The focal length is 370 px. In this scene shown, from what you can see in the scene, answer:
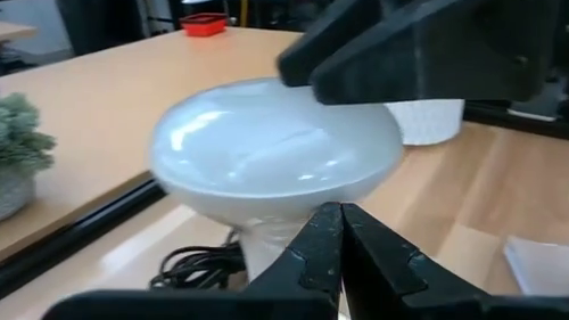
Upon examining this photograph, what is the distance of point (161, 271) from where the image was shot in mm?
305

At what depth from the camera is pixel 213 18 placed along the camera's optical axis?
1.196m

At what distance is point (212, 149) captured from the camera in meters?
0.142

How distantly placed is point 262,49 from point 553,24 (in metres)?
0.899

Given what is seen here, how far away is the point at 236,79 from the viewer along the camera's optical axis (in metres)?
0.761

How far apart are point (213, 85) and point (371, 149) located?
63.6 cm

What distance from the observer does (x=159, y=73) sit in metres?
0.836

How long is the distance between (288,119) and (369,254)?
0.087 m

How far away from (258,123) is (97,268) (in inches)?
9.87

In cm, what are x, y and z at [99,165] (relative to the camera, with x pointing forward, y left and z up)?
(48.3, 24.0, -0.7)

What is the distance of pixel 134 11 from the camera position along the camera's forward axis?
366.6 cm

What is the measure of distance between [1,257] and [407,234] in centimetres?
38.2

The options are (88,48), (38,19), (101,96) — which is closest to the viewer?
(101,96)

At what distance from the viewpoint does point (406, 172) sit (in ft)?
1.340

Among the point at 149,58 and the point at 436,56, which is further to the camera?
the point at 149,58

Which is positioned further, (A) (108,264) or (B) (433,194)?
(B) (433,194)

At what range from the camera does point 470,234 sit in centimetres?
31.8

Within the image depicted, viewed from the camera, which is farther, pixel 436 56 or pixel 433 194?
pixel 433 194

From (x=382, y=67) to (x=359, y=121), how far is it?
1.52 inches

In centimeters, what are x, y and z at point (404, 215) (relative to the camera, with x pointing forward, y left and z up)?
(34.6, -11.4, -5.3)

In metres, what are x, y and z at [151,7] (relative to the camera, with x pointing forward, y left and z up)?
(3.808, 1.368, 1.577)

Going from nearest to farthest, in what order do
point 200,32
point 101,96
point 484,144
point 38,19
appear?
1. point 484,144
2. point 101,96
3. point 200,32
4. point 38,19

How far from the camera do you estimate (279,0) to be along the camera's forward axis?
7.220 feet
